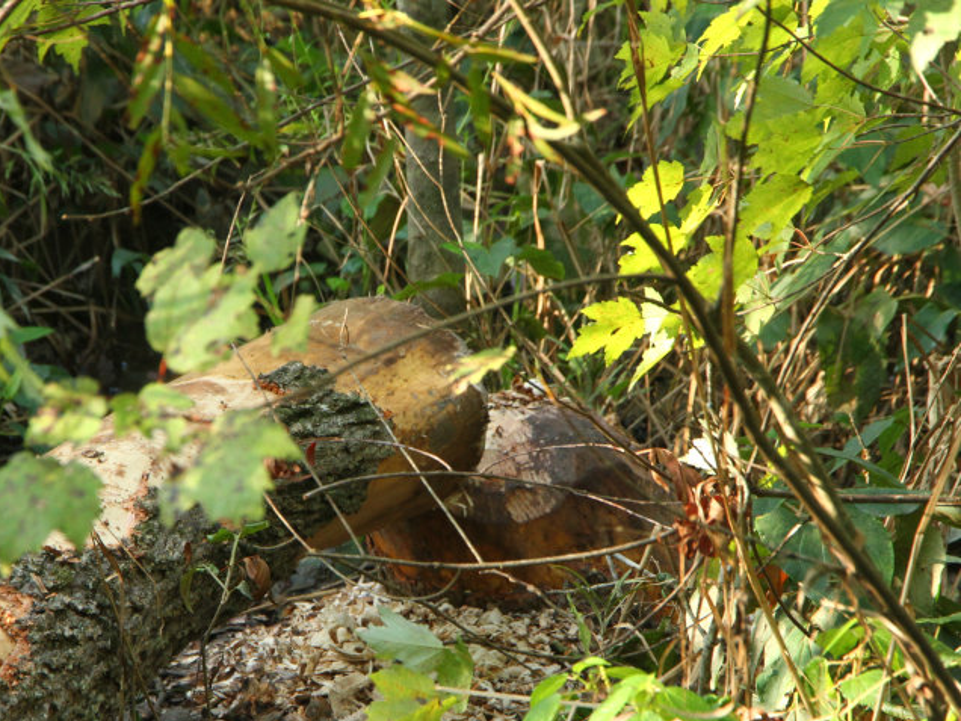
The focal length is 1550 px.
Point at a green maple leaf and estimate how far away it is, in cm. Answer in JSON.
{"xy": [38, 504], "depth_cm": 103.3}
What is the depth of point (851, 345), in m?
2.010
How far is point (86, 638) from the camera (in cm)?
196.0
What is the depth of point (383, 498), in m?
2.513
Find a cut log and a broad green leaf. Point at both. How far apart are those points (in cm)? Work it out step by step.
Cut log: pixel (144, 576), depth ≈ 208.8 cm
Broad green leaf: pixel (195, 303), depth ≈ 106.5 cm
Offset across the image ≈ 35.0 cm
Depth offset = 208.8 - 106.5 = 102.3 cm
Distance = √(offset across the image² + depth offset²) = √(35.0² + 102.3²) = 108.1 cm
